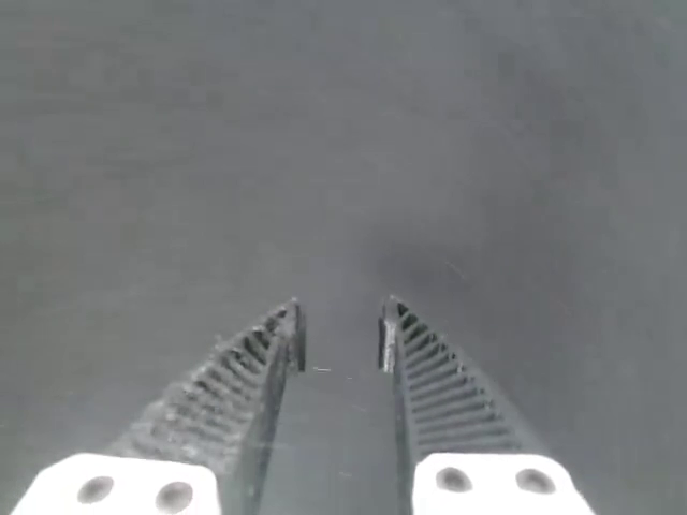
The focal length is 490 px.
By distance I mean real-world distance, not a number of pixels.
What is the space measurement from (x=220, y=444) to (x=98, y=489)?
2.0cm

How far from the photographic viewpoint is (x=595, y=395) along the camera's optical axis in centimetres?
18.5

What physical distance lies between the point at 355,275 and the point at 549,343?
7.8 centimetres

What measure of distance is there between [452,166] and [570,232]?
0.173 feet

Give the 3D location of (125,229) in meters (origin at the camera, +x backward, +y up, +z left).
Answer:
(-0.174, 0.009, 0.075)

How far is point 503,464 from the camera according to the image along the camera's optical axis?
7.8cm

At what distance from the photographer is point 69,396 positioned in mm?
169

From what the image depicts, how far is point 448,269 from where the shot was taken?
183 mm

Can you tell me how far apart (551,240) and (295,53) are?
0.121m

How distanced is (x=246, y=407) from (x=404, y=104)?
0.133 metres

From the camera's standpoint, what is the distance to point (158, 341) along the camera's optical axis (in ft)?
0.565

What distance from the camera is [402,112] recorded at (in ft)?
0.608

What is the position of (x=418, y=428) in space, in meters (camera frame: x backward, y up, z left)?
(-0.091, -0.033, -0.015)

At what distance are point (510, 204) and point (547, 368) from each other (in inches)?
2.52

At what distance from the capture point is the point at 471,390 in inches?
3.82

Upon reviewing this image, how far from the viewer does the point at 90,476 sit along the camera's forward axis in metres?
0.075

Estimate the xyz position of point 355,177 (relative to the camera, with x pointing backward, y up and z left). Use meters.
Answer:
(-0.182, 0.029, -0.008)

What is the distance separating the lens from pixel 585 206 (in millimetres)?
190
